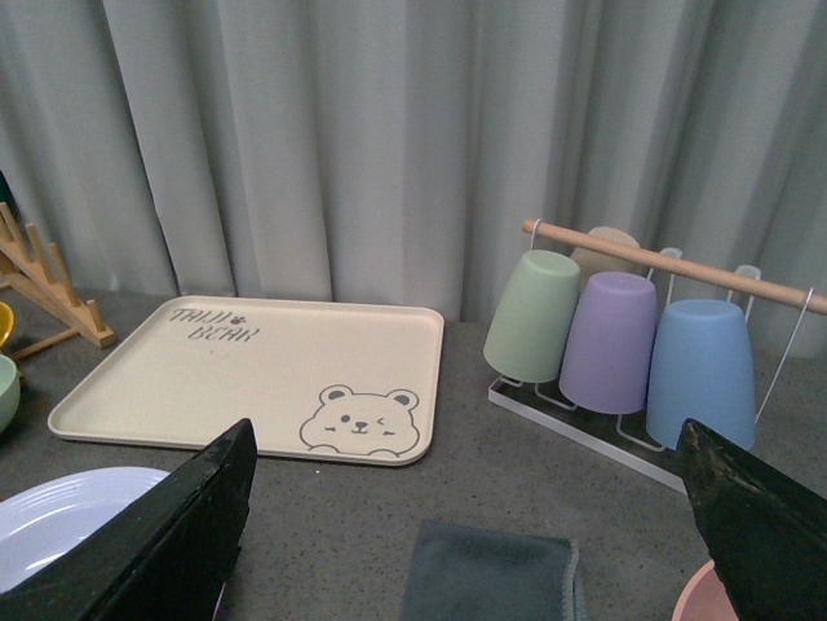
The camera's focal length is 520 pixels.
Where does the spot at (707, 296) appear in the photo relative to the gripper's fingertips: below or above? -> In the photo, the spot at (707, 296) is above the gripper's fingertips.
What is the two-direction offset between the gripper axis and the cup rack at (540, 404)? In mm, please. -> Move the gripper 120 millimeters right and 272 millimeters down.
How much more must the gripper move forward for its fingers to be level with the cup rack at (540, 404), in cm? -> Around 33.6 centimeters to go.
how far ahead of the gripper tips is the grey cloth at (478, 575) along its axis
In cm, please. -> That'd be 14.5 centimeters.
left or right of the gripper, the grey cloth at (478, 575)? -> Looks like right.
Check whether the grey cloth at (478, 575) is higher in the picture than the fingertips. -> No.
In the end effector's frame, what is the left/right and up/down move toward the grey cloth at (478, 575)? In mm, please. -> Shift 37 millimeters right and 268 millimeters down.
